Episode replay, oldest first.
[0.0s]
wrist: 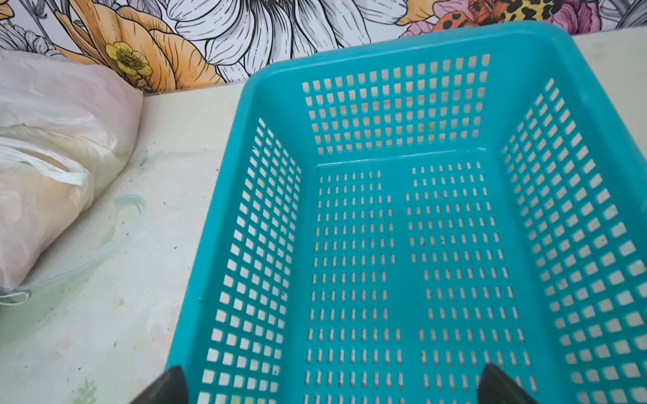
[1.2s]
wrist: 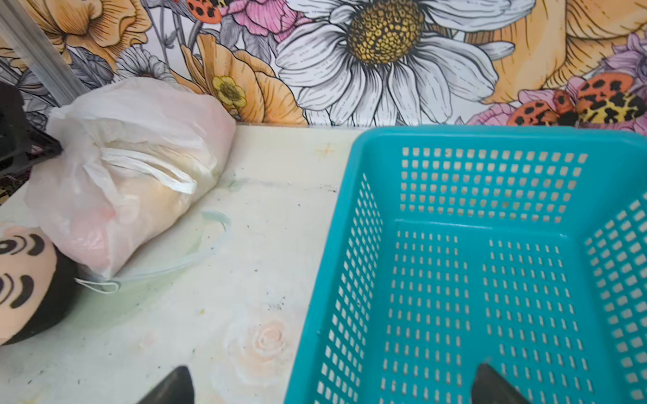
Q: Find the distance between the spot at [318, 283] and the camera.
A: It's roughly 8.9 inches from the lens.
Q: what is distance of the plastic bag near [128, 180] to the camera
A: It's 14.6 inches away.
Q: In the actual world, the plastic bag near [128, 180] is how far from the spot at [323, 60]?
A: They're about 11.9 inches apart.
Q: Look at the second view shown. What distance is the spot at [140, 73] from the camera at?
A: It's roughly 22.8 inches from the lens.
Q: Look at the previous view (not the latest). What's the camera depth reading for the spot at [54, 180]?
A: It's 13.9 inches away.
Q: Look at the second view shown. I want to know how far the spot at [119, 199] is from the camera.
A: Estimated at 14.3 inches.
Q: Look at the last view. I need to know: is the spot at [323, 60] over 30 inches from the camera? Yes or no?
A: no
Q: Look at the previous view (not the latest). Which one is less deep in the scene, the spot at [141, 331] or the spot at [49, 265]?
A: The spot at [141, 331].
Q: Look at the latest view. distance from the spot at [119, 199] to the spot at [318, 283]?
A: About 10.8 inches, straight-line.
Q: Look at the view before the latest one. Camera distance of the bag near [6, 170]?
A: Maybe 13.0 inches.
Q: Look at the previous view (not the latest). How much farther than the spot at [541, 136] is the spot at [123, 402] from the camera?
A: Depth difference is 1.5 inches.
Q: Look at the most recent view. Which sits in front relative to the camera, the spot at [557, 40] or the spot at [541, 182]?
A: The spot at [541, 182], I think.
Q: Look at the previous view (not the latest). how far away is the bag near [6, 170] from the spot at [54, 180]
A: Roughly 1.5 inches.
